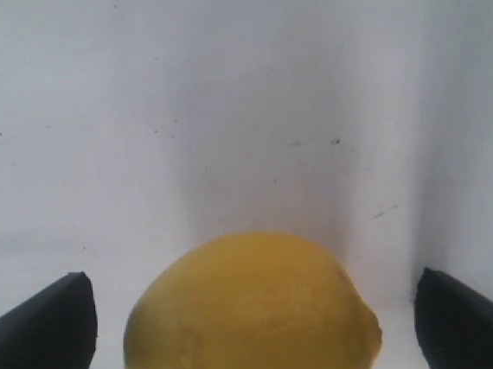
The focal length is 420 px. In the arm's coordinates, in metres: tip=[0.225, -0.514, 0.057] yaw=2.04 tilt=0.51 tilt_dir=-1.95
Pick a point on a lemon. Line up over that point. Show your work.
Lemon: at (252, 328)
Where the gripper would land: (257, 301)
Error right in the picture: about 0.010 m
Error up in the picture: about 0.002 m
Picture right, in the arm's axes = (cos(yaw), sin(yaw)) = (cos(2.04), sin(2.04)) = (-0.452, 0.892)
Picture up, in the arm's axes = (-sin(yaw), cos(yaw)) = (-0.892, -0.452)
Move = error right * picture right + error up * picture up = 0.010 * (-0.452, 0.892) + 0.002 * (-0.892, -0.452) = (-0.006, 0.008) m
New position = tip + move = (0.225, -0.514) + (-0.006, 0.008) = (0.219, -0.506) m
Length of the move = sqrt((-0.006)^2 + 0.008^2) = 0.010 m
Lined up already (within 0.02 m)? 0.010 < 0.02, so yes
